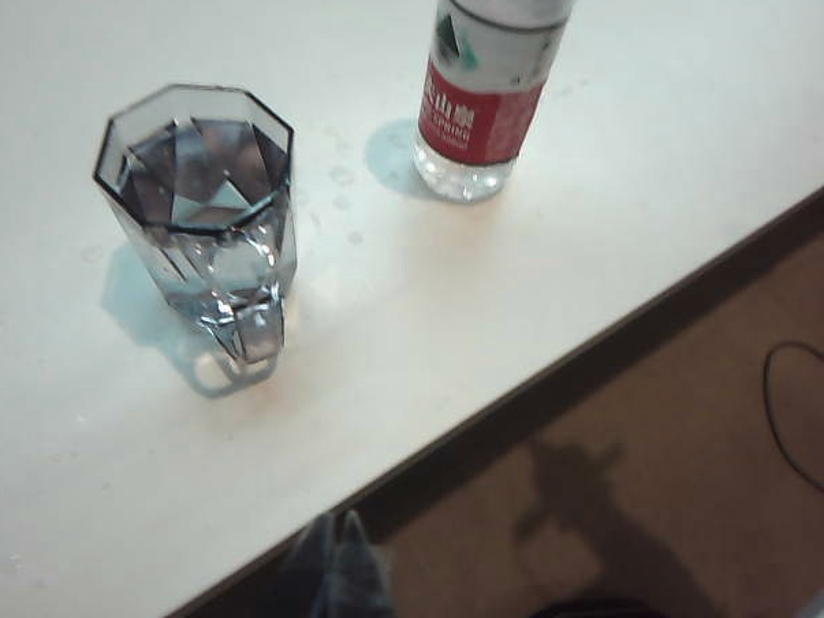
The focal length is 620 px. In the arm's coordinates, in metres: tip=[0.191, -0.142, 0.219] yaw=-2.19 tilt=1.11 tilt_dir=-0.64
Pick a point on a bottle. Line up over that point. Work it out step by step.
Bottle: pixel (503, 10)
Where the gripper would land: below the image
Gap right in the image ≈ 0.056 m
Gap up in the image ≈ 0.246 m
Image right, in the arm's axes = (cos(yaw), sin(yaw)) = (cos(-2.19), sin(-2.19)) = (-0.580, -0.814)
Image up, in the arm's axes = (-sin(yaw), cos(yaw)) = (0.814, -0.580)
Move = gap right × image right + gap up × image up = 0.056 × (-0.580, -0.814) + 0.246 × (0.814, -0.580) = (0.168, -0.188) m
New position = tip + move = (0.191, -0.142) + (0.168, -0.188) = (0.359, -0.330) m
Length of the move = √(0.168² + (-0.188)²) = 0.252 m
Lined up before the move (within 0.02 m)? 0.252 ≥ 0.02, so no
